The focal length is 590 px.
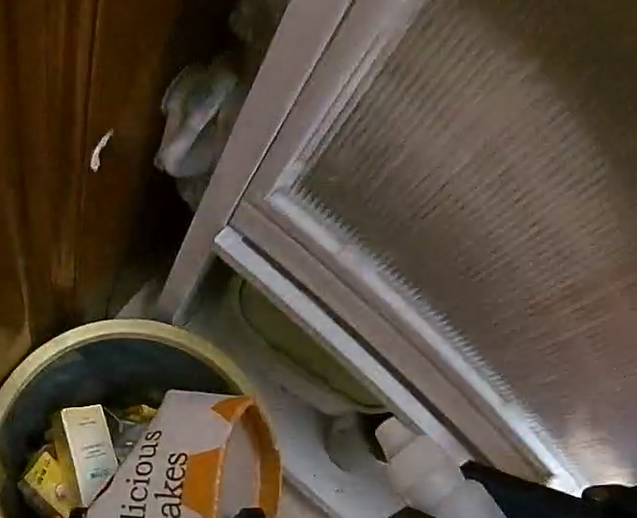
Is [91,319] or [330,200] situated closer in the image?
[330,200]

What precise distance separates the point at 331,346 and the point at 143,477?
0.789 feet

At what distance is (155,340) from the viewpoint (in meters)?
0.46

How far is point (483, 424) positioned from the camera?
0.32 meters

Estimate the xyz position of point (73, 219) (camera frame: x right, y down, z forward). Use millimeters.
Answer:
(-136, -26, 317)

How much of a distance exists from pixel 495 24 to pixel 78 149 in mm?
190

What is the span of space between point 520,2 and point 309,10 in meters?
0.07

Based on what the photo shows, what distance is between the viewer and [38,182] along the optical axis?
248 millimetres

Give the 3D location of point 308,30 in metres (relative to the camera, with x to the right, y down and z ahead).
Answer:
(0.000, -0.085, 0.211)

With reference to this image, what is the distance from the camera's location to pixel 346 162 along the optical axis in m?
0.27

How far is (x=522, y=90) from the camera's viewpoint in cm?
19.5

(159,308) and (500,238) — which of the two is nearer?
(500,238)

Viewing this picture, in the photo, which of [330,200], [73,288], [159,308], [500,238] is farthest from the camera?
[159,308]

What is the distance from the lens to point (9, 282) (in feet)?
0.97

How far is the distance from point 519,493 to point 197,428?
0.307 ft

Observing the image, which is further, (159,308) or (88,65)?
(159,308)

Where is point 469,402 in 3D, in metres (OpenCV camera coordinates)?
(0.087, 0.076, 0.321)

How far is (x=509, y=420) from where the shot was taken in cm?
31.0

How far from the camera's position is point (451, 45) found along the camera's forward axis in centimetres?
19.9

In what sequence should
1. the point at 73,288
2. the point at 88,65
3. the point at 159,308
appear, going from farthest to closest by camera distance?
the point at 159,308, the point at 73,288, the point at 88,65

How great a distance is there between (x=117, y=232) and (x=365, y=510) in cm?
38.6

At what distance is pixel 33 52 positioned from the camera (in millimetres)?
173

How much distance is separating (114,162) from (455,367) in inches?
8.42
